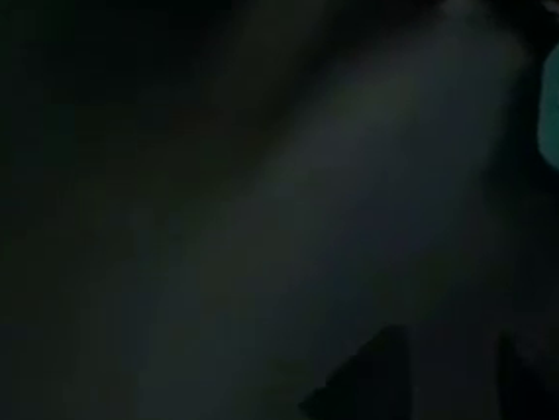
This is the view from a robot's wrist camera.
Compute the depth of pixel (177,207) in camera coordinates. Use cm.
33.0 centimeters.
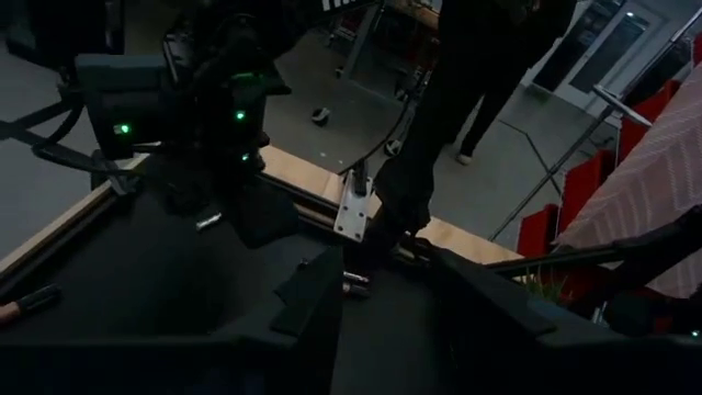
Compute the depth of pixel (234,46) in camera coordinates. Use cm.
23.6 centimeters.
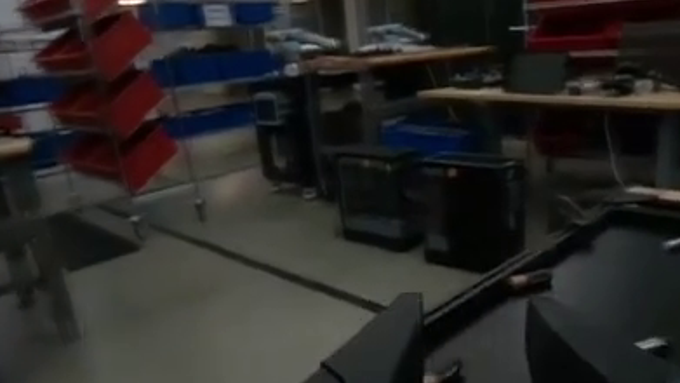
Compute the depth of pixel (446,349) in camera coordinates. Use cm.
48.1 centimeters.
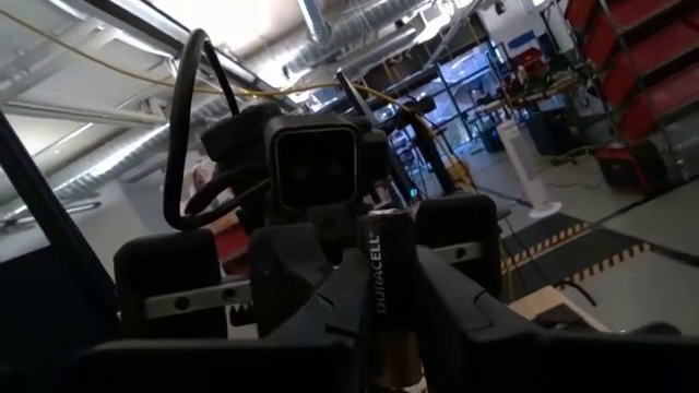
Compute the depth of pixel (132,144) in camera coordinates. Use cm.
379.9 centimeters.
